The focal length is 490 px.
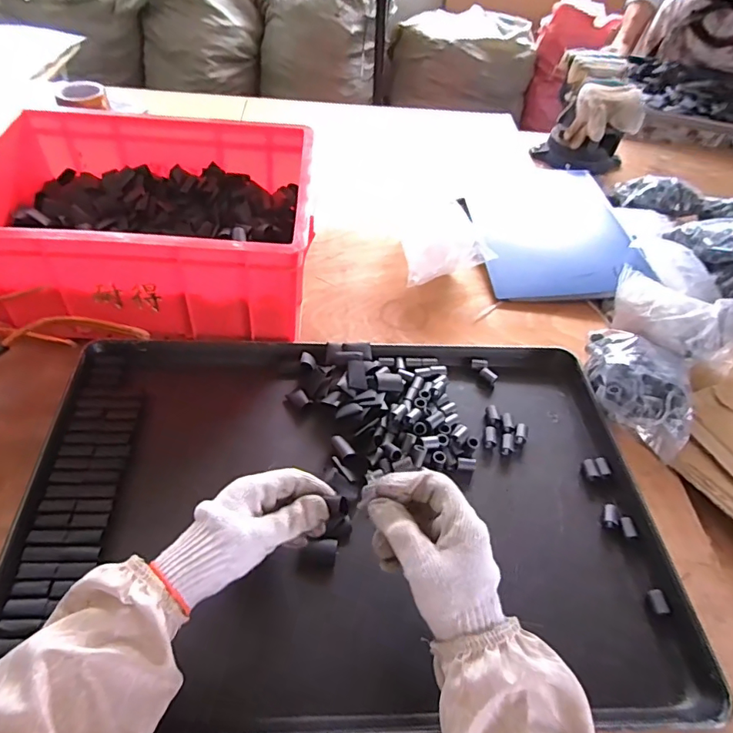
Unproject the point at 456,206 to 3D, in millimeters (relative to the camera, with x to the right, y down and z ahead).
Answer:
(141, -251, 825)

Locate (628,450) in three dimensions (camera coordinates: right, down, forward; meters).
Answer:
(0.289, 0.099, 0.561)

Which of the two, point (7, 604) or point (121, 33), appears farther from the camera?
point (121, 33)

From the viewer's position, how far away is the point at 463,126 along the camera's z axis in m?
1.14

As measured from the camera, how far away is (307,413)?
53.7 cm

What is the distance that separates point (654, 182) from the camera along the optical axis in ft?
2.96

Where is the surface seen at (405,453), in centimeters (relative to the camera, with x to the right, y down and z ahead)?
(3.8, 9.4, 50.1)

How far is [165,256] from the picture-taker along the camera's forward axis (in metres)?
0.50

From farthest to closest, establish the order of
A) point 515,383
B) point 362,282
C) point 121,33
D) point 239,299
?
point 121,33 → point 362,282 → point 515,383 → point 239,299

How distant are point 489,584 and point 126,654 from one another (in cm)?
25.0

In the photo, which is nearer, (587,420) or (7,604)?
(7,604)

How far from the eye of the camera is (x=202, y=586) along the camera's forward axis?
0.34 meters

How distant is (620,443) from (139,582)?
510 mm

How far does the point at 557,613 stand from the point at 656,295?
40.6 centimetres

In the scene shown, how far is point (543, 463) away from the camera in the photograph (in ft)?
1.76

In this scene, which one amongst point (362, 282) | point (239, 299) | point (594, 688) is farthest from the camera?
point (362, 282)

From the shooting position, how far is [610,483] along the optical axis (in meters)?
0.53

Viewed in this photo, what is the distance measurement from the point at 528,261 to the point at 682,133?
44.47 inches

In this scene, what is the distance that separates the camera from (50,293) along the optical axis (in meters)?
0.52

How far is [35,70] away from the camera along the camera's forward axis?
117.3cm

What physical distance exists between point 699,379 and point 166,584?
646mm

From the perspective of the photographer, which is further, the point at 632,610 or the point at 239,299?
the point at 239,299

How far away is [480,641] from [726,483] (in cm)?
39.0
